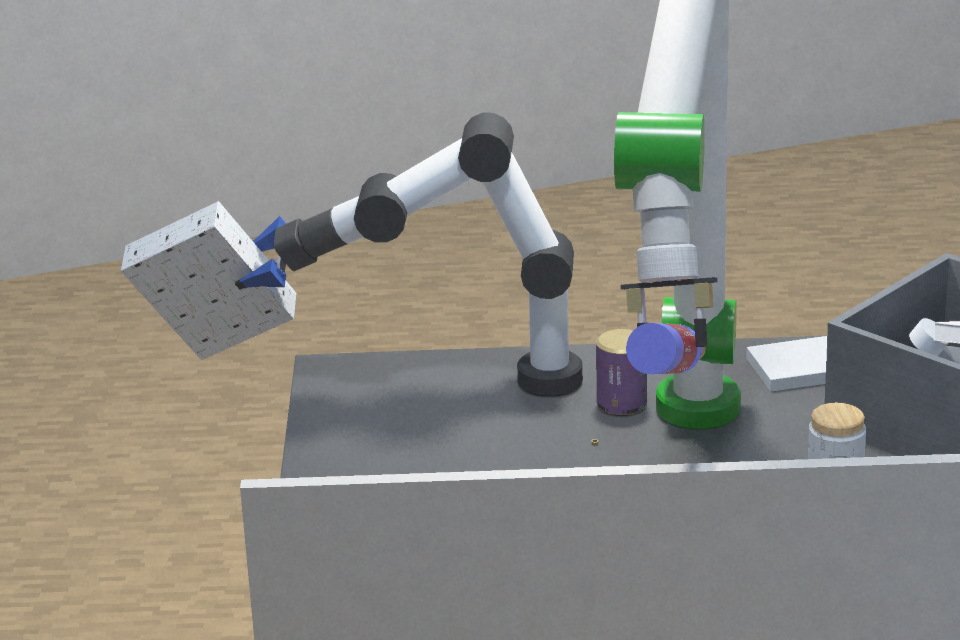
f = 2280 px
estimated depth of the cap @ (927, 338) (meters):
3.27
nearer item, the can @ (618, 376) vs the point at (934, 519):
point at (934, 519)
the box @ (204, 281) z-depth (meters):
3.38
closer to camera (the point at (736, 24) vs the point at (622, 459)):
point at (622, 459)
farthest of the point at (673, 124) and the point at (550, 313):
point at (550, 313)
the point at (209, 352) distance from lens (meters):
3.47
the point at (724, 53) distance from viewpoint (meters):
3.06
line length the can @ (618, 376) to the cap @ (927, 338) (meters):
0.45
